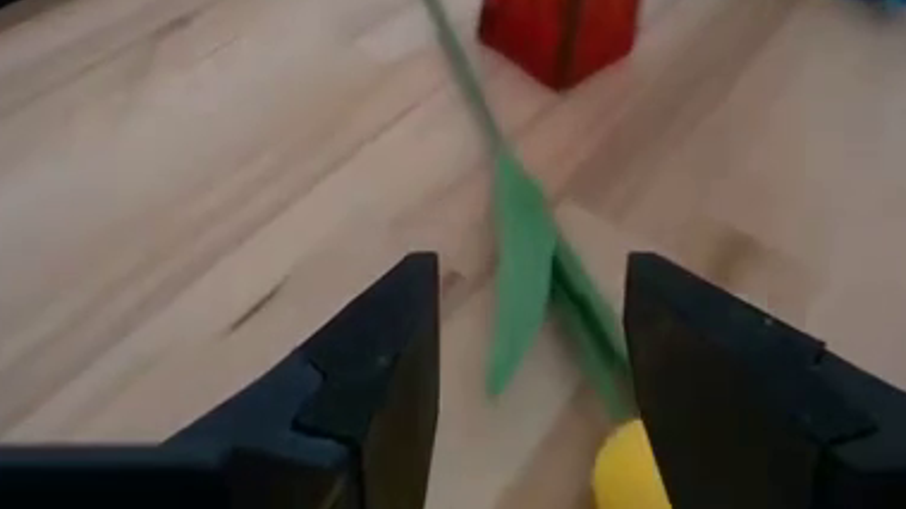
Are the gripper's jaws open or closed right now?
They're open.
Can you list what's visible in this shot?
Two dark gripper fingers, a green stem with leaves, part of something yellow at the stem's end, a red object, and a bit of something blue, all over a wooden surface.
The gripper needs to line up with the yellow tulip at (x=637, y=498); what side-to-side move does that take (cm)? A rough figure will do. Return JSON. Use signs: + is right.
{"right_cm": 3}
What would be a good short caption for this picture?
Gripper reaching over an artificial flower
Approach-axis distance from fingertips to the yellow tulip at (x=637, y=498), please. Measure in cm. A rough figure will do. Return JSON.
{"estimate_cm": 4}
